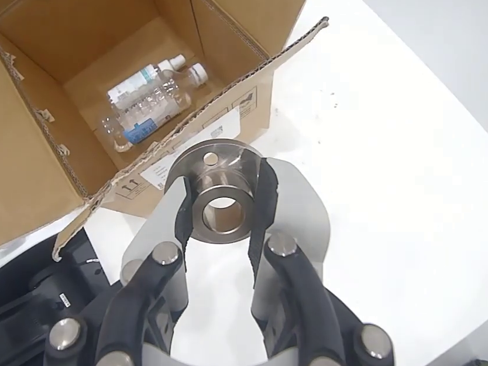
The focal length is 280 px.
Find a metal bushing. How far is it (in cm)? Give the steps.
Location: (220, 169)
Opposite edges: (203, 241), (217, 139)
Apparent size = √((217 − 203)² + (241 − 139)²) = 103 px
Physical size ≈ 4.8 cm
Distance from the camera = focal length × physical size / apparent size = 280 × 4.8 / 103 = 13.0 cm
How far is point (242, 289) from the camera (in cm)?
39.5
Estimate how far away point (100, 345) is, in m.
0.063
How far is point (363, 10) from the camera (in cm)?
47.0
